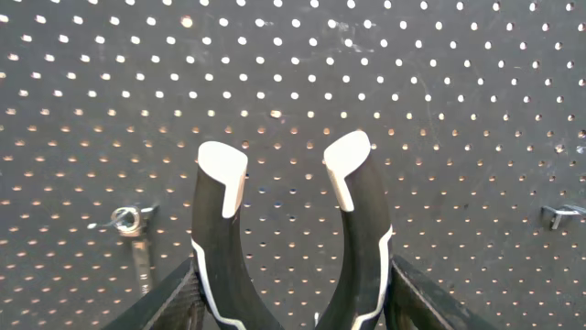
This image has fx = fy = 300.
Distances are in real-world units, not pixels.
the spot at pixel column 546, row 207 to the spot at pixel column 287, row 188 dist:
22.8 centimetres
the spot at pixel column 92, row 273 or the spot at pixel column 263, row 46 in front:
the spot at pixel column 263, row 46
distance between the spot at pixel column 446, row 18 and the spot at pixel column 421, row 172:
11.8 centimetres
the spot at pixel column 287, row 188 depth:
25.1 centimetres
